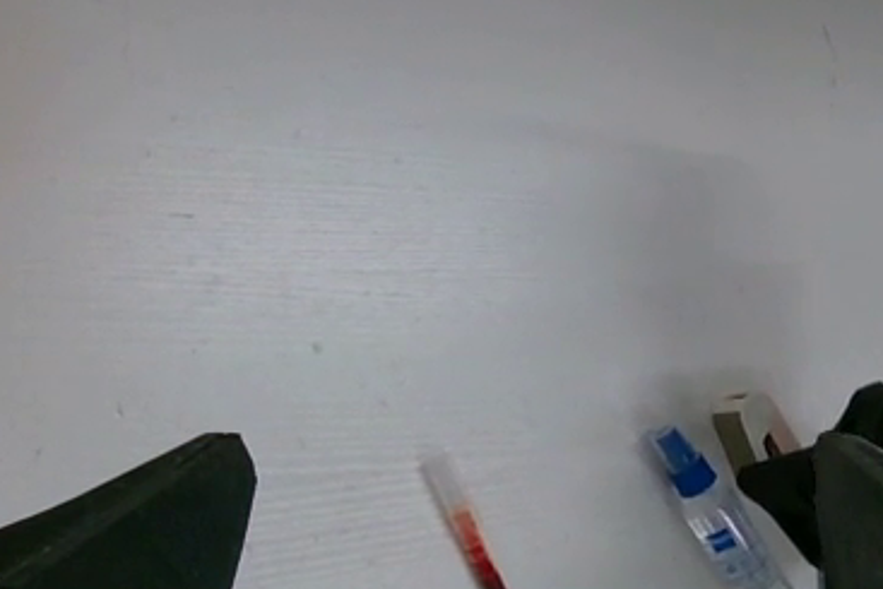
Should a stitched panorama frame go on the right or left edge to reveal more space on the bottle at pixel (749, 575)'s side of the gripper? right
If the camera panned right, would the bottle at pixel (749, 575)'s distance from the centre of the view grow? no
